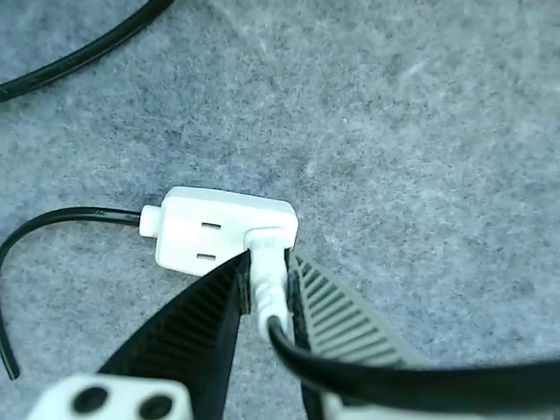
Query: Which would the camera see as farther away: the spot at pixel x=494, y=264 or the spot at pixel x=309, y=48?
Result: the spot at pixel x=494, y=264
Query: between the spot at pixel x=122, y=88 and the spot at pixel x=53, y=279 which is further from camera
Result: the spot at pixel x=53, y=279
Query: Now determine: the spot at pixel x=503, y=293 or the spot at pixel x=447, y=69, which is farther from the camera?
Result: the spot at pixel x=503, y=293
Query: camera to the spot at pixel x=388, y=138 distance pls
I need it in centimetres.
Result: 14.2 cm
Query: Work out how far the spot at pixel x=388, y=138 is from the spot at pixel x=309, y=48. I need it in centimetres.
Result: 4.2 cm
Query: Between the spot at pixel x=494, y=264 and the spot at pixel x=447, y=69, what's the distance (centimetres)?
Result: 8.0 cm
